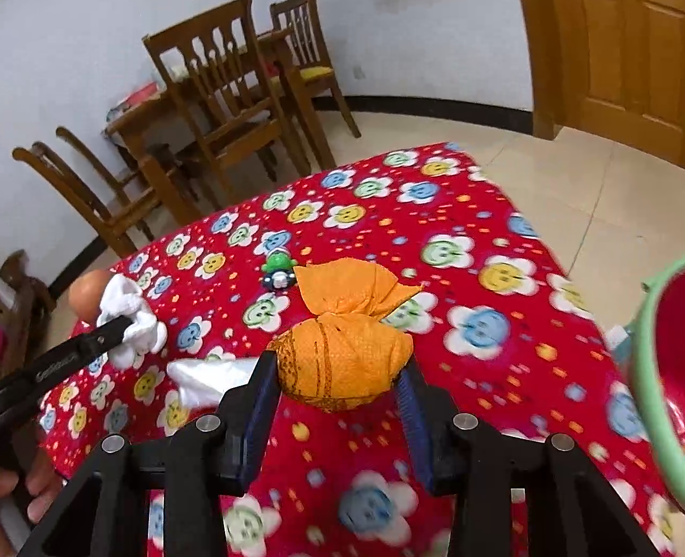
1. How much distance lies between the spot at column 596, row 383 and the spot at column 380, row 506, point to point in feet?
0.4
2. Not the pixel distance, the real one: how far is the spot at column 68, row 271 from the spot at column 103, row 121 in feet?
3.7
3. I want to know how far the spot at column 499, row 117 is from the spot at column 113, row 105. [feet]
7.7
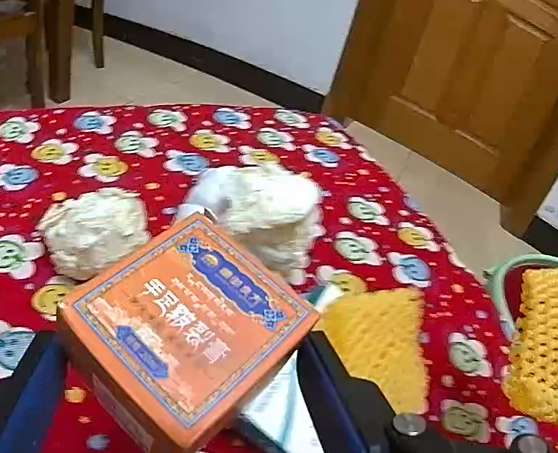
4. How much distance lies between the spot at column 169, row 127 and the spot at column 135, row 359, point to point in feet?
1.2
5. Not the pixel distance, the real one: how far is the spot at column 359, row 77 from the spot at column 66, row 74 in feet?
3.8
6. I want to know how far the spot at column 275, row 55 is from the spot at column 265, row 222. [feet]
5.6
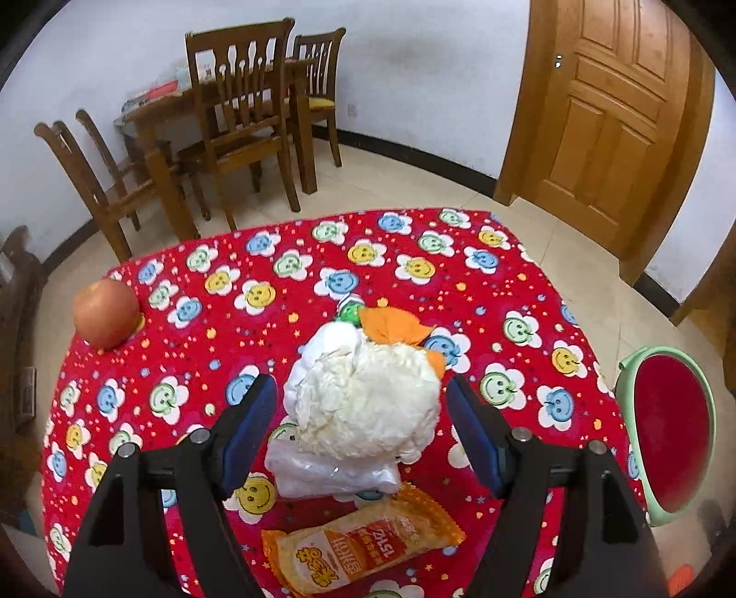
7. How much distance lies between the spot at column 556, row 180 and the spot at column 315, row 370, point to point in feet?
5.8
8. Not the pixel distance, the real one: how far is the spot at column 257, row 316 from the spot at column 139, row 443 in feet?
0.5
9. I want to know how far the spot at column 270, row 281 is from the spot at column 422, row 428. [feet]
0.6
